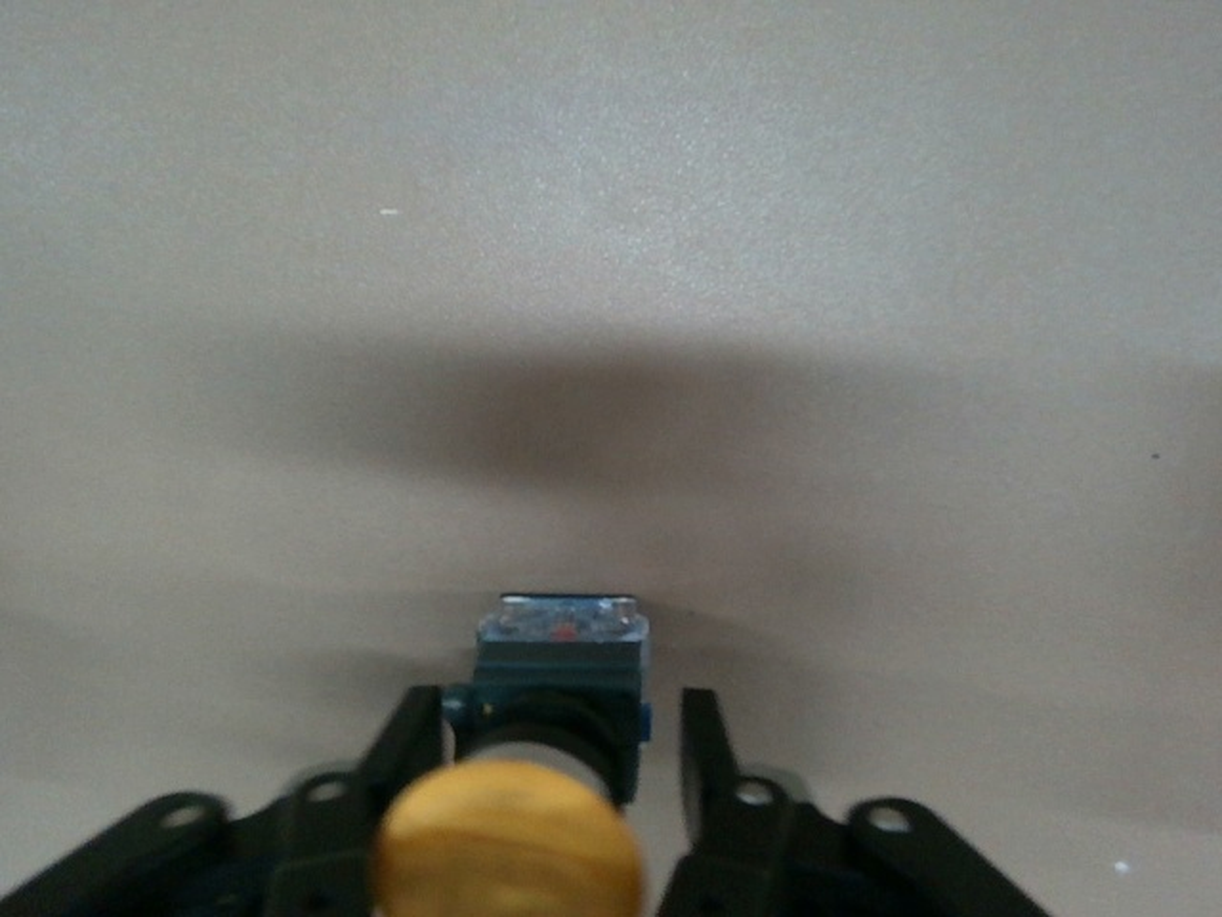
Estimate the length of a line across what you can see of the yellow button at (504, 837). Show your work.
Real span ≈ 3.6 cm
Edge pixels: (379, 837), (634, 837)
Apparent span = 634 − 379 = 255 px
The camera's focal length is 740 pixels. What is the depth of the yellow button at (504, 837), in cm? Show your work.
Distance from the camera = focal length × real span / apparent span = 740 × 3.6 / 255 = 10.4 cm
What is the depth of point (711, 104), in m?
0.15
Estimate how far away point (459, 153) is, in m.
0.16
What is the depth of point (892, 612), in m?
0.17
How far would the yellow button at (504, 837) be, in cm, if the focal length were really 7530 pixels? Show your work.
Distance from the camera = focal length × real span / apparent span = 7530 × 3.6 / 255 = 106.3 cm
